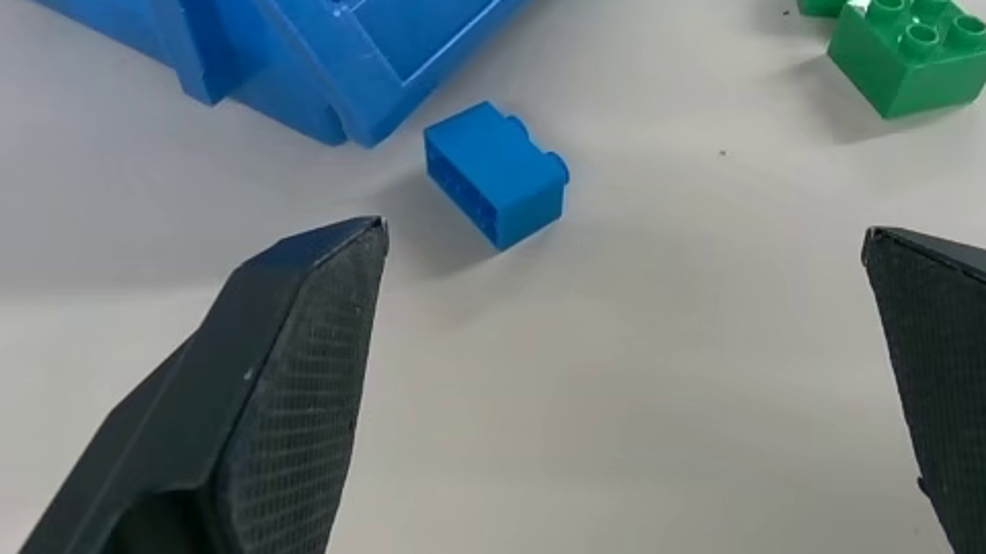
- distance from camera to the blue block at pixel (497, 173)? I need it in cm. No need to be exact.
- Approximately 18 cm.
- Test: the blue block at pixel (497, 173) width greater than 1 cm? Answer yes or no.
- yes
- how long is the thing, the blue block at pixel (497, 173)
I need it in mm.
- About 36 mm, I think.
